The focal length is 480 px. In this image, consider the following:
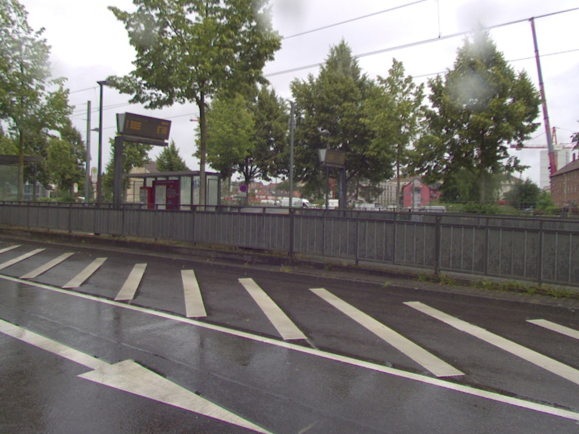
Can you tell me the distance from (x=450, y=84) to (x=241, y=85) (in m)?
22.6

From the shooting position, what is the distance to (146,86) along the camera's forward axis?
1231 cm

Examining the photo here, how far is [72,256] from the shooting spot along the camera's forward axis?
1243cm

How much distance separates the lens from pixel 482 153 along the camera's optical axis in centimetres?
3045

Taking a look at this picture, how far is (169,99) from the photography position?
12129 millimetres

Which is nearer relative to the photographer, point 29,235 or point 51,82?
point 29,235

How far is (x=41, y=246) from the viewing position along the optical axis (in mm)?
14170

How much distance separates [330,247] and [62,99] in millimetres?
13581

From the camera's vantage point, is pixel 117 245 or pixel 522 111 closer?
pixel 117 245

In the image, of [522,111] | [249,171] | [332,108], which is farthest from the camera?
[249,171]

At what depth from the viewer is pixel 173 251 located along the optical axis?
1134 cm

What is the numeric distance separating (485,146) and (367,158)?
784cm

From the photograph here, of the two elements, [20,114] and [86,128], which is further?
[86,128]

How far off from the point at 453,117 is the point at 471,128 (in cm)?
140

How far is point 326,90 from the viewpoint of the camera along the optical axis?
3314cm

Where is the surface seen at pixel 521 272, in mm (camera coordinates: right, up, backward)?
(3243, -756, -7061)

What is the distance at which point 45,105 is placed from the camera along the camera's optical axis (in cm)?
1730

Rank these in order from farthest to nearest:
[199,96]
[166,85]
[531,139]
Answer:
1. [531,139]
2. [166,85]
3. [199,96]

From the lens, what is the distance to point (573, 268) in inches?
264

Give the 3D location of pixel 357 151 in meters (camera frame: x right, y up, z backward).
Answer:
(4.56, 4.30, -32.87)

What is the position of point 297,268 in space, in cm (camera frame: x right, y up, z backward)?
(14, -88, -867)

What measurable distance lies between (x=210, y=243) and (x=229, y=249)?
51 centimetres

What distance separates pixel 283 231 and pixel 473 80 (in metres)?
23.0
